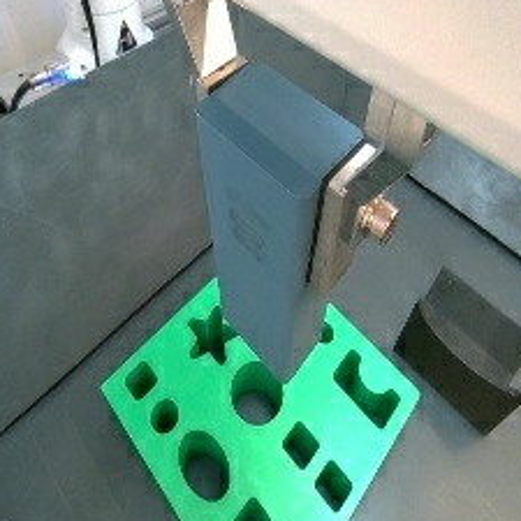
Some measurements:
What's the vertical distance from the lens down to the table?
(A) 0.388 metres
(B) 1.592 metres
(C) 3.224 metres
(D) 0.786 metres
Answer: (A) 0.388 metres
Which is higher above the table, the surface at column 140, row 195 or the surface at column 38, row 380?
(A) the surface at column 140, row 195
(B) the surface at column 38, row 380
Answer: (A) the surface at column 140, row 195
